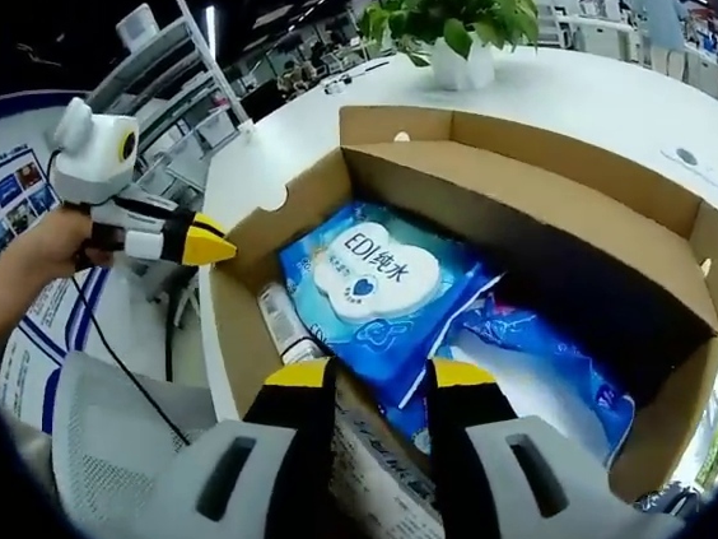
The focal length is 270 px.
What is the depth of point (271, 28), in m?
4.152
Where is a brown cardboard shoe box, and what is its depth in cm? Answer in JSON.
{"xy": [605, 246], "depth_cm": 7.8}
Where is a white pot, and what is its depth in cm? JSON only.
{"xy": [456, 74], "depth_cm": 46.0}
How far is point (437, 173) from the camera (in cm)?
15.2
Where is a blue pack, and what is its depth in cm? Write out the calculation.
Pixel: (380, 286)
Edge pixels: (326, 344), (436, 234)
Span in pixels = √((436 - 326)² + (344 - 234)²) = 156 px
True span ≈ 10.2 cm
Distance from the camera = focal length × true span / span in pixels = 270 × 10.2 / 156 = 17.7 cm
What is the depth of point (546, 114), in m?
0.319
